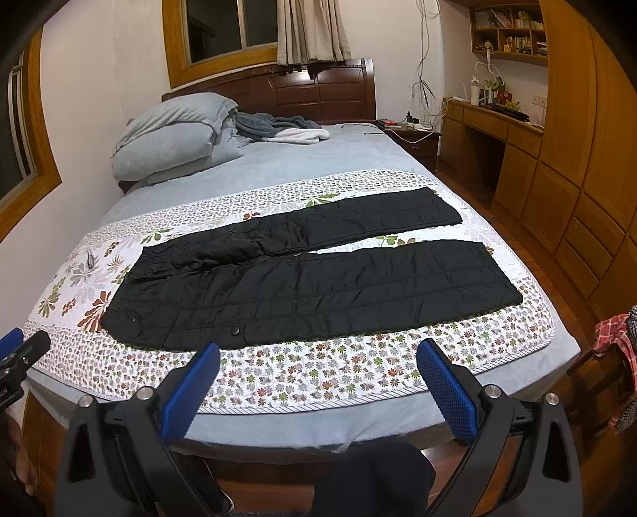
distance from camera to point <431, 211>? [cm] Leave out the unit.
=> 61.6
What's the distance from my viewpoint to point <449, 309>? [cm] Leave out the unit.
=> 38.1
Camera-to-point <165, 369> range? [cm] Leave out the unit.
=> 35.7
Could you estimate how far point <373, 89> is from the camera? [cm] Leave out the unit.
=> 154.5
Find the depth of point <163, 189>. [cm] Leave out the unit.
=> 105.6
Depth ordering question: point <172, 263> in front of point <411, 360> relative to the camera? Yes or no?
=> no
